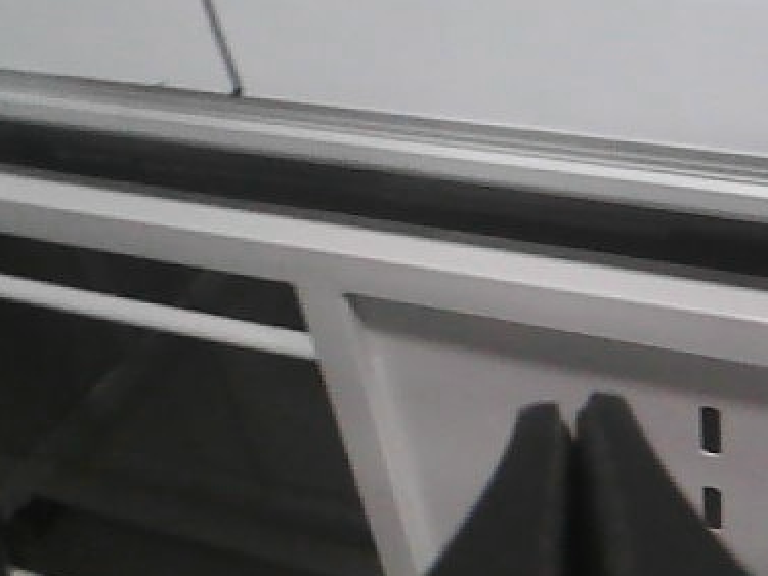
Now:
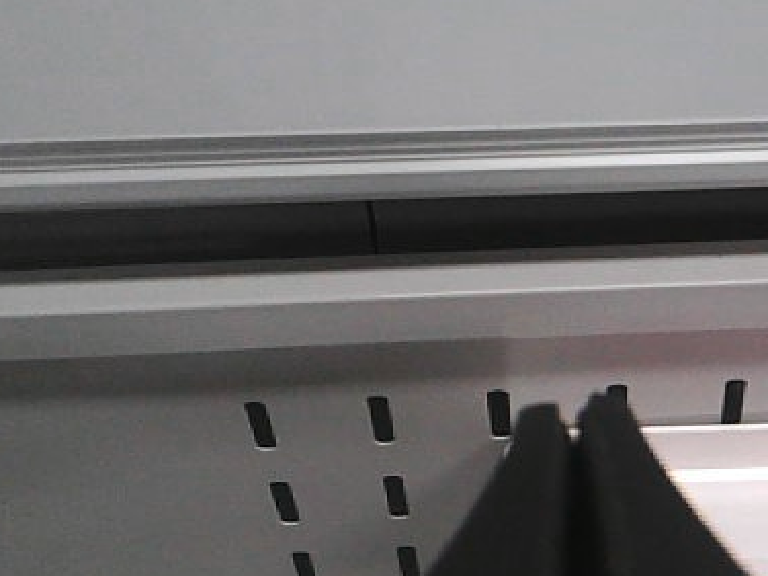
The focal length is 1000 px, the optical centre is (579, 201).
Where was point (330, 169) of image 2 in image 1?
out of view
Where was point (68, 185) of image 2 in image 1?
[604, 180]
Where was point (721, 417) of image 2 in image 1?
out of view
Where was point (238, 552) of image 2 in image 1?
hidden
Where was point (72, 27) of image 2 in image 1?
[644, 39]
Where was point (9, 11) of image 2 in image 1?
[594, 19]
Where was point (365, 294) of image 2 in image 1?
out of view
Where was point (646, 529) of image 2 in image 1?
on the gripper
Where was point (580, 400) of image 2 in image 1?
out of view
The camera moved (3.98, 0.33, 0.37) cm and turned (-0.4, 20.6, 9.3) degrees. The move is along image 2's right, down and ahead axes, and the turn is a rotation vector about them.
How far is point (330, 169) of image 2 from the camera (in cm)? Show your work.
Match in image 1: out of view, so can't triangulate
Estimated depth ≈ 26.7 cm
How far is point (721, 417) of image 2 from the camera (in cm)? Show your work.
Match in image 1: out of view, so can't triangulate
Estimated depth ≈ 35.5 cm
